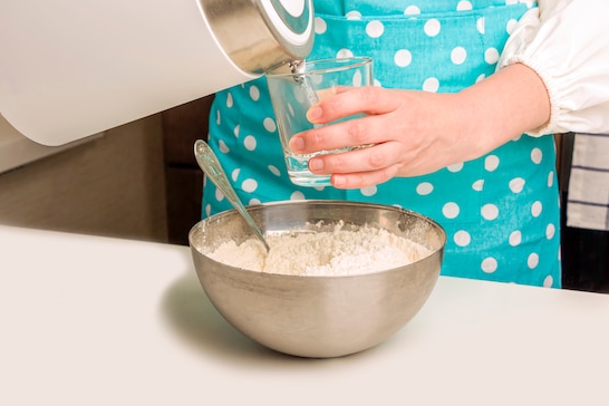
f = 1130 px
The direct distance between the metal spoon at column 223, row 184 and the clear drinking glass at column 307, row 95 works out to 12.3 centimeters.
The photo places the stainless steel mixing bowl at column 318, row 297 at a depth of 83.4 centimeters.
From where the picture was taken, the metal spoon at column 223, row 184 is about 100.9 centimeters away.
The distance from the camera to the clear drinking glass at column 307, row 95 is 94.6 centimeters.
